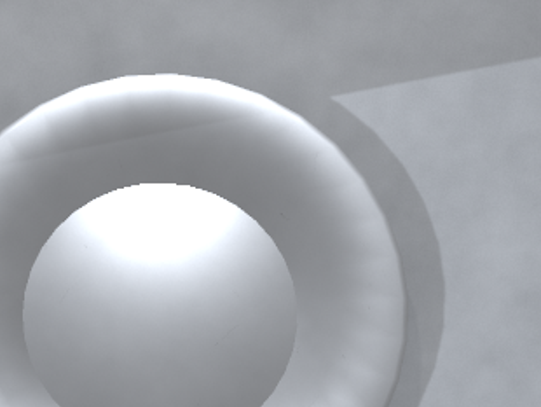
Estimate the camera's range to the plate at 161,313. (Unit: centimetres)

41.9 centimetres.

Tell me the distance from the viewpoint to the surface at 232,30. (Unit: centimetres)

41.1 centimetres.

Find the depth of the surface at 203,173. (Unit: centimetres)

41.0 centimetres.

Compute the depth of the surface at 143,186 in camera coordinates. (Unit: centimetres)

41.0 centimetres.

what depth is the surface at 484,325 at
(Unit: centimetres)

44.5 centimetres.

